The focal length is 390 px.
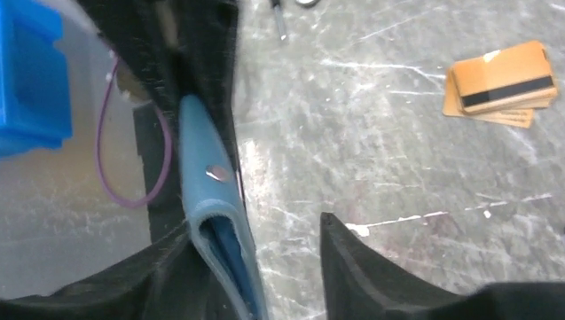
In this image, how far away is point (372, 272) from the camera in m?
0.085

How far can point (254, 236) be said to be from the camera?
44.7 cm

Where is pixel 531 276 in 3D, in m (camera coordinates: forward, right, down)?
(0.370, 0.243, 0.113)

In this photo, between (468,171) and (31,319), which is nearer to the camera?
(31,319)

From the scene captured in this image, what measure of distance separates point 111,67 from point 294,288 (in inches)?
15.10

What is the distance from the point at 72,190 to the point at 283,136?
0.302 m

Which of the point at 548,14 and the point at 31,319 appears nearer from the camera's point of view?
the point at 31,319

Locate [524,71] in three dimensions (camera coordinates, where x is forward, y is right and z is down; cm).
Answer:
(39.0, 24.5, -9.0)

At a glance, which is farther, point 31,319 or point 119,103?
point 119,103

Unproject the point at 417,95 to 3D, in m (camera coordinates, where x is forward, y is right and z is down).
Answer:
(0.426, 0.148, -0.071)

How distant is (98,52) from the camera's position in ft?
1.780

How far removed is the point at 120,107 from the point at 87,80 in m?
0.074

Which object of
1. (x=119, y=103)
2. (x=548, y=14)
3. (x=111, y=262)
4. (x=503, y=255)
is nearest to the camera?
(x=503, y=255)

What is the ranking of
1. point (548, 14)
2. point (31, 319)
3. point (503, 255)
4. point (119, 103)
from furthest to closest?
point (119, 103), point (548, 14), point (503, 255), point (31, 319)

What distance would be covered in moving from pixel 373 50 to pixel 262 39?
13.8 cm

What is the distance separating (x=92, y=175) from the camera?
51.3 centimetres

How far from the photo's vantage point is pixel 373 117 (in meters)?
0.434

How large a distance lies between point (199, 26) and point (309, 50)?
0.362 meters

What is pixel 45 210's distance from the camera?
0.525 meters

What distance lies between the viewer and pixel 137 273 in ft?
0.278

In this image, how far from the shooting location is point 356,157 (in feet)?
1.417

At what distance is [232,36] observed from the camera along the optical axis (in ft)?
0.426

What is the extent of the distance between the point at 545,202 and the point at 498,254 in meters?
0.069
